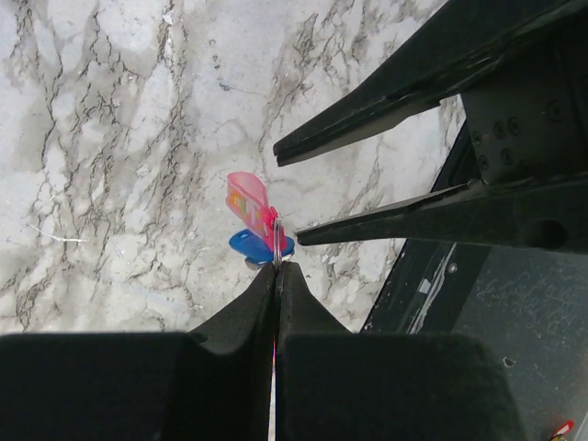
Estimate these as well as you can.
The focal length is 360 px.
| line length the point at [181, 37] to the point at [114, 243] (centimeters) | 17.8 |
| the point at [34, 218] to the point at [61, 287] dist (centimeters) | 5.8 |
| lens-to-point at [61, 287] distance (centimeters) | 28.8 |
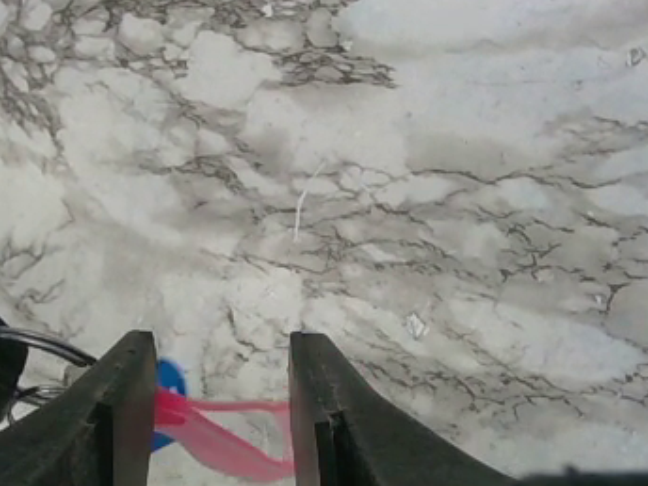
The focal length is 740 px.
| line length the point at [204, 338] to the point at [145, 379] (centimeters) | 23.2 |
| the point at [469, 12] to the point at [567, 243] dist (centimeters) | 12.2 |
| lens-to-point at [204, 338] distance (centimeters) | 35.7 |
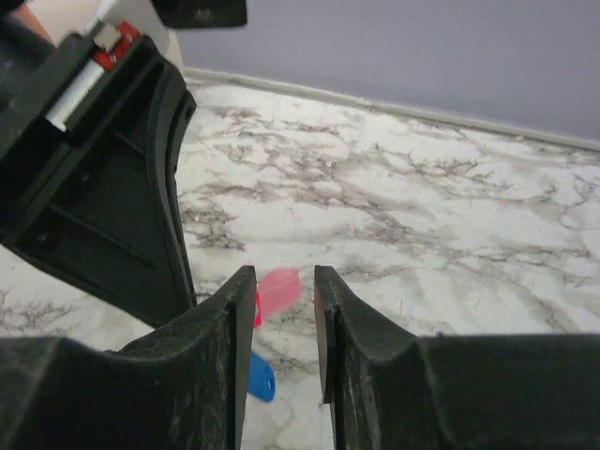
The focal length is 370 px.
| line length the point at [304, 237] to the point at [157, 87] (centimeters) | 33.0 |
| the point at [312, 64] to the point at [388, 324] dist (centimeters) | 64.4 |
| lens-to-point at [61, 130] distance (centimeters) | 13.9 |
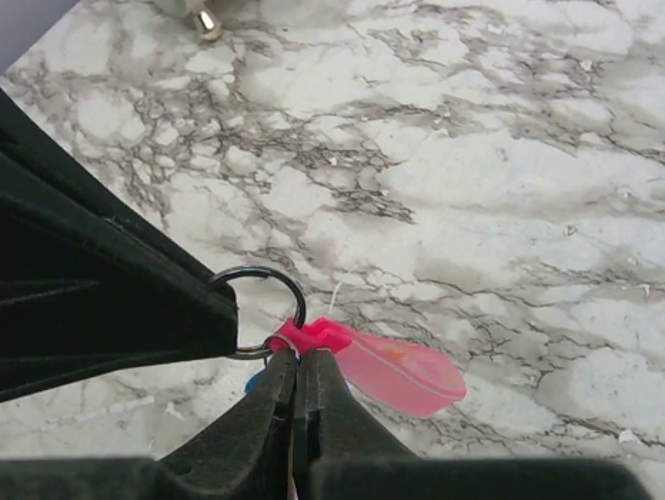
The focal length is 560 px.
| line length the point at [386, 6] to the point at [495, 129] (centimeters) | 19.1 |
| the point at [520, 435] to the point at [478, 213] dist (centimeters) | 15.3 |
| lens-to-point at [495, 129] distance (centimeters) | 42.6 |
